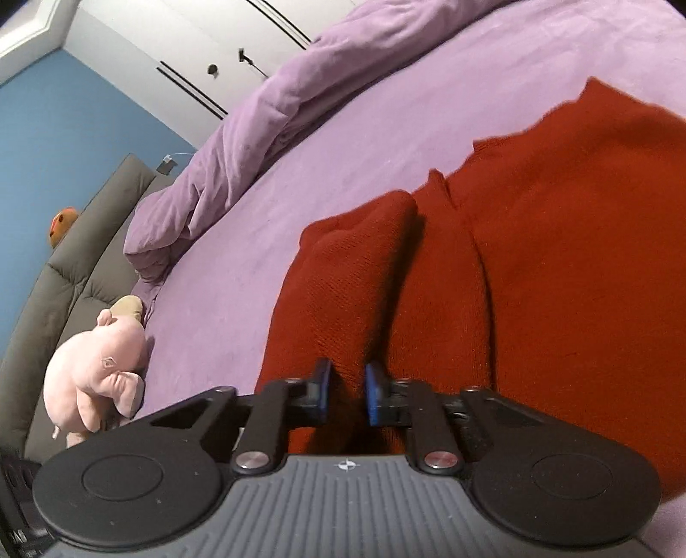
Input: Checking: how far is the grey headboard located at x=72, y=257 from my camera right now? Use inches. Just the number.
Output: 43.1
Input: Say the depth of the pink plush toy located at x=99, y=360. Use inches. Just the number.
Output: 21.2
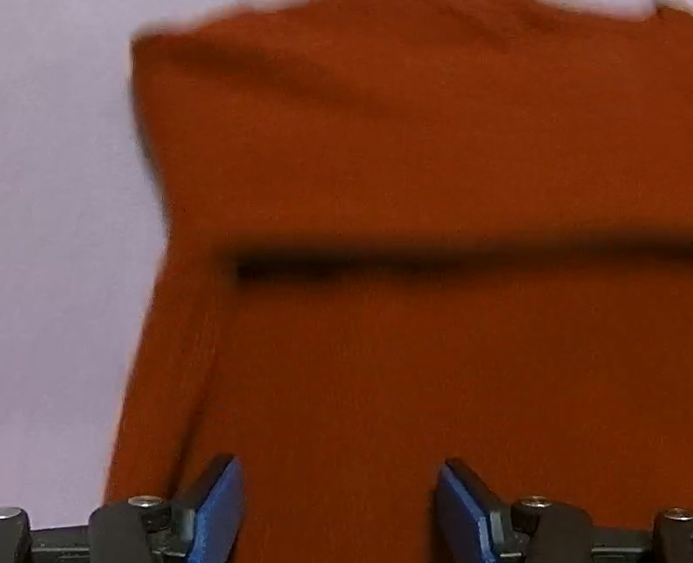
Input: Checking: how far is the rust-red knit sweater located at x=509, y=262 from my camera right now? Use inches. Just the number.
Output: 8.5
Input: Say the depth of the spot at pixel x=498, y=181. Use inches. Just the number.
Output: 9.4
